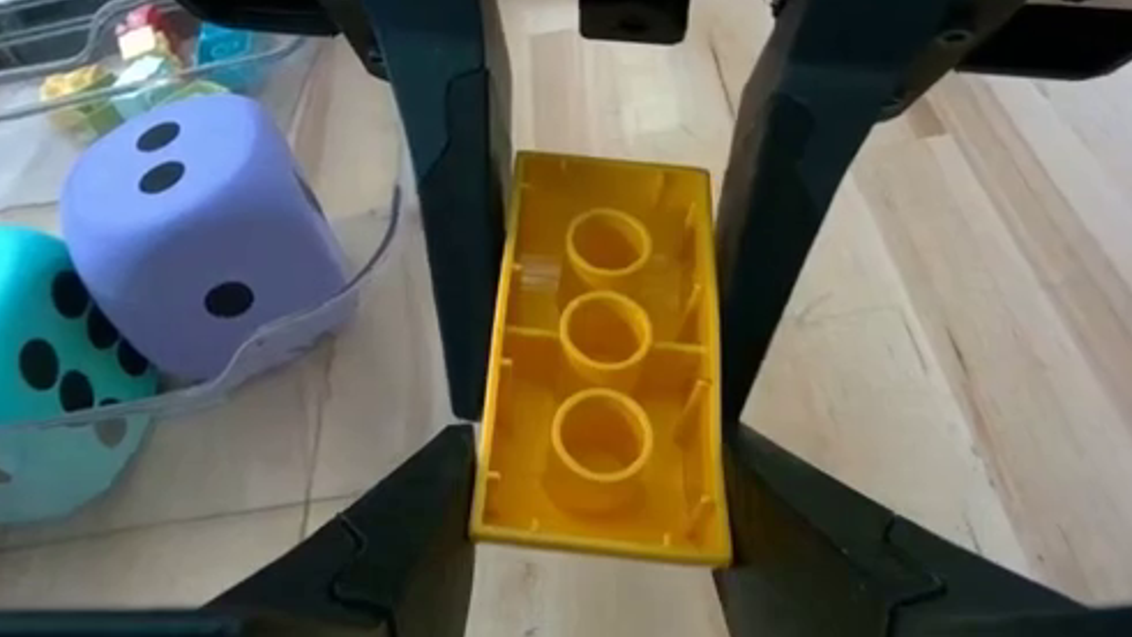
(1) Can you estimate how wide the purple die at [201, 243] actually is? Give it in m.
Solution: 0.080 m.
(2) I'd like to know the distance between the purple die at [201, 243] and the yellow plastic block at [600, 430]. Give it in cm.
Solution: 19.6 cm.
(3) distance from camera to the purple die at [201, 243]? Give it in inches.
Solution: 9.9 in.
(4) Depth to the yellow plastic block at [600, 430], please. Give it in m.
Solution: 0.102 m.
